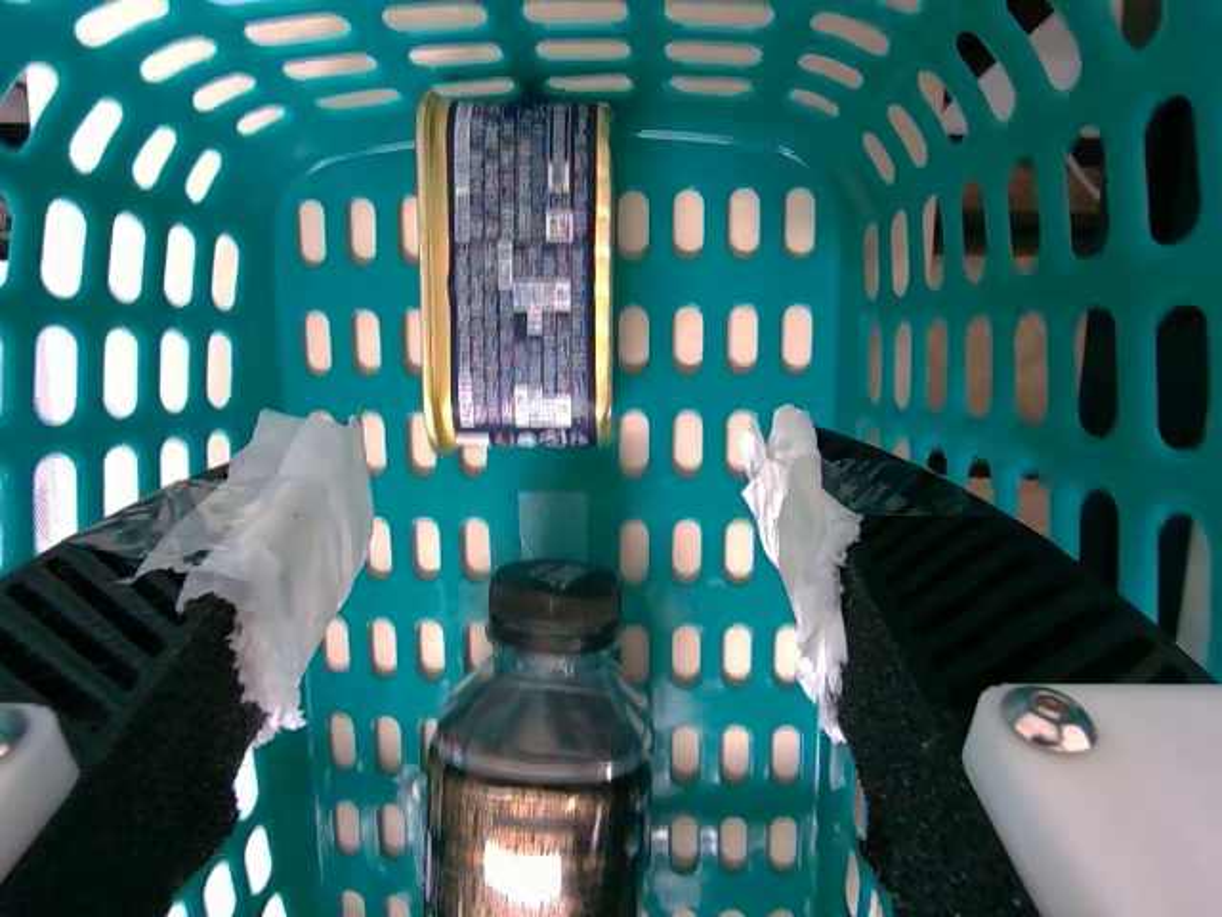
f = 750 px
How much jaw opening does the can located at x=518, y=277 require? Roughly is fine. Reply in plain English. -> Close to 5 centimetres.
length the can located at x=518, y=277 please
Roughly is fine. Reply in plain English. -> 9 centimetres or so.
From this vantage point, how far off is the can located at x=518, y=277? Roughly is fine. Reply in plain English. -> About 20 centimetres from the camera.
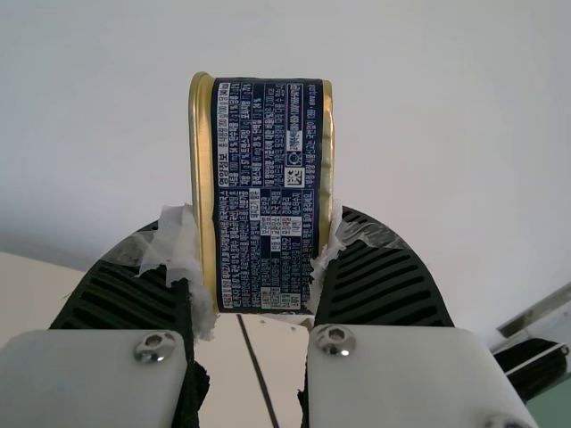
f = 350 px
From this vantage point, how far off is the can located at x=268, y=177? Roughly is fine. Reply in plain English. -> About 11 centimetres from the camera.
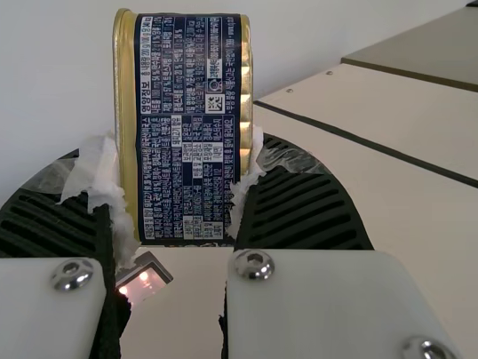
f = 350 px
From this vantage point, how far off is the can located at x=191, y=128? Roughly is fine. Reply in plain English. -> About 11 centimetres from the camera.
